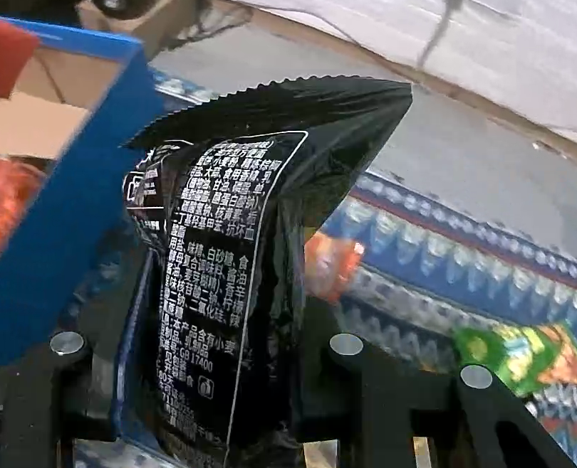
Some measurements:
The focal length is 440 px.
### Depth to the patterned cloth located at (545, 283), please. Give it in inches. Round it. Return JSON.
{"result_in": 14}

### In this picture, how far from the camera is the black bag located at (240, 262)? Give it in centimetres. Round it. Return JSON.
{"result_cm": 8}

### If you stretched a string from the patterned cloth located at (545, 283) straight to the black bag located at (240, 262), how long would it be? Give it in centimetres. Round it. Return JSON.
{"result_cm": 37}

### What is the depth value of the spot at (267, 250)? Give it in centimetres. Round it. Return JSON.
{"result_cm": 8}

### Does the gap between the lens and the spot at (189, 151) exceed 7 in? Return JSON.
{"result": false}

